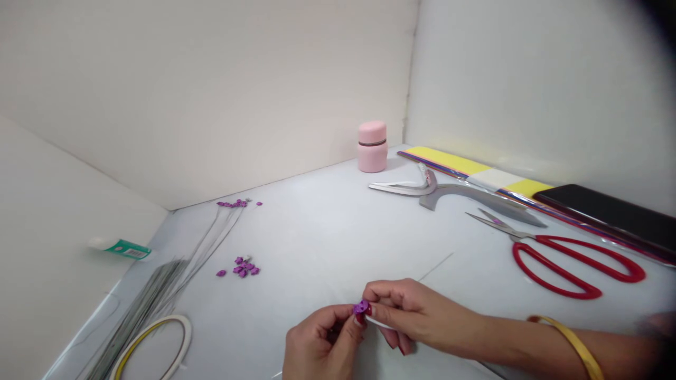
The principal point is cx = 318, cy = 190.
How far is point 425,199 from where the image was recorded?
0.343 metres

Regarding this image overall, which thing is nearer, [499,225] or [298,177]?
[499,225]

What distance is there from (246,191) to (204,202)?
13.2 cm

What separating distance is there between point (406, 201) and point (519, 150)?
27.8cm

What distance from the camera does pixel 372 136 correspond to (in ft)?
1.294

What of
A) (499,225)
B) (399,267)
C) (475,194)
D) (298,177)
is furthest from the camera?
(298,177)

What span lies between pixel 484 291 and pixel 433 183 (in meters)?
0.256

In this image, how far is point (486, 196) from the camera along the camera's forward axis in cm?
33.0

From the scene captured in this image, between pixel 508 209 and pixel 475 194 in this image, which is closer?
pixel 508 209

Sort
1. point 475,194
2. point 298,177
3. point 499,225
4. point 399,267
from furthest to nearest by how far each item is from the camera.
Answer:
point 298,177 > point 475,194 > point 499,225 > point 399,267

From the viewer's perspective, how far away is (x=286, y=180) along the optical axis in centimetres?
52.6

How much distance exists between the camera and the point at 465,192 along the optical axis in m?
0.345

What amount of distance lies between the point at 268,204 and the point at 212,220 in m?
0.147

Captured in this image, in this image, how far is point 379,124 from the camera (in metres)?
0.380

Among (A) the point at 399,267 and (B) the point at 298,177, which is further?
(B) the point at 298,177

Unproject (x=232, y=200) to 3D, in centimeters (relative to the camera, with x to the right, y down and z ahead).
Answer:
(-24.5, 3.7, 47.0)

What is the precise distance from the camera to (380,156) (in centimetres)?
44.2

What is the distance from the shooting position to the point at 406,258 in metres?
0.257

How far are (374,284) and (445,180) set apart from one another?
33.7 centimetres

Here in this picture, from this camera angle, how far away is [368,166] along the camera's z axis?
0.459 metres

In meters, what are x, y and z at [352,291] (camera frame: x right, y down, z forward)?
(0.048, 0.188, 0.229)

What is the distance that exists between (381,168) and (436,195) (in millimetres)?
165

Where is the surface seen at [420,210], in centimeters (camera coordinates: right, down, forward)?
(20.6, 5.4, 33.1)
